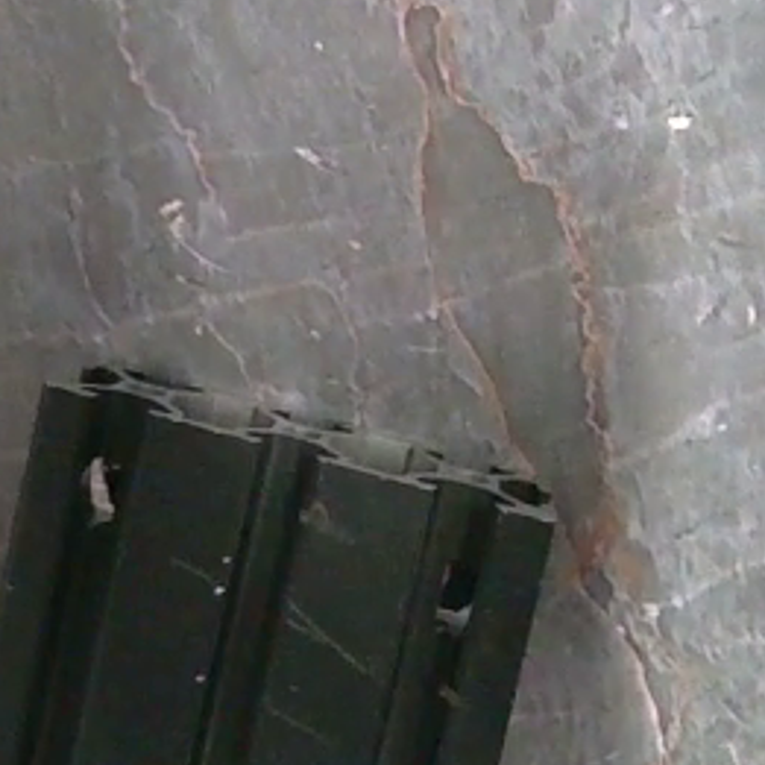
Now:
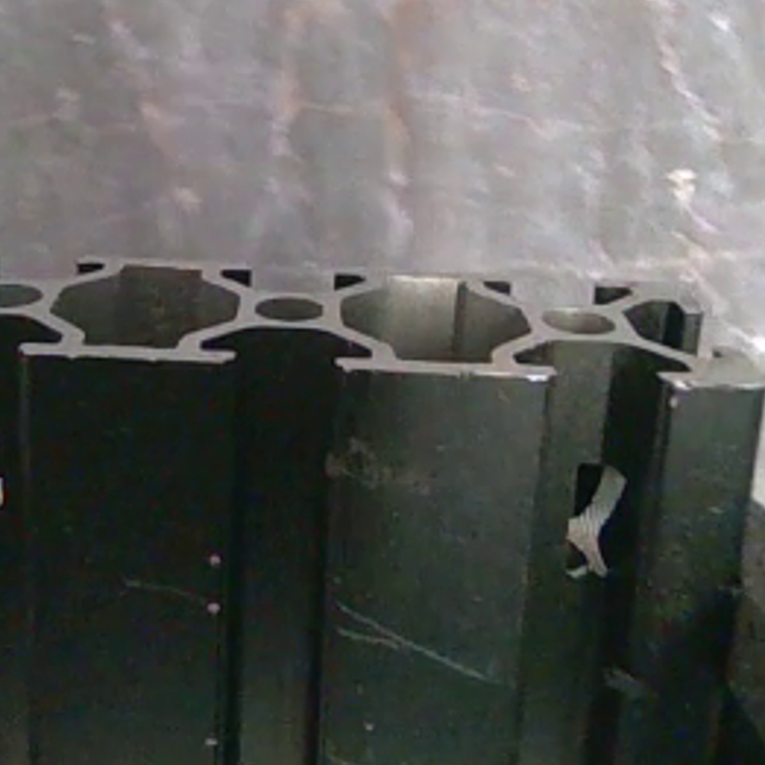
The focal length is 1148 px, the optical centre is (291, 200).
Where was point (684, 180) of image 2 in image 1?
[173, 212]
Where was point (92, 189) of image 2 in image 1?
out of view
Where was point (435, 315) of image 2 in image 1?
moved
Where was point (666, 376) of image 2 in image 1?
on the gripper
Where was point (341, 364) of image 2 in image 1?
on the gripper
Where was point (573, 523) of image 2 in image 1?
on the gripper
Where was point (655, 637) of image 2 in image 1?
on the gripper
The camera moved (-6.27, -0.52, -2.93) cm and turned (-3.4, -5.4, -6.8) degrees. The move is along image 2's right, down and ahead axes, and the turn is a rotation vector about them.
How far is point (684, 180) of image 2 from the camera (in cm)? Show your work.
Match in image 1: (173, 212)
Lens distortion: small
Without the rotation = (173, 212) rotated by (3.4, 5.4, 6.8) degrees = (285, 136)
Disparity in x = 285 - 684 = -399 px
Pixels from centre = 285 - 291 = -6 px
Depth = (focal length · move right - pixels from centre · move ahead) / disparity = (1148 · (-6.27) - (-6) · (-2.93)) / (-399) = (-7197.96 - 17.58) / (-399) = -7215.54 / (-399) = 18.1 cm
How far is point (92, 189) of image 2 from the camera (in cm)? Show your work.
Match in image 1: out of view, so can't triangulate
Estimated depth ≈ 21.4 cm
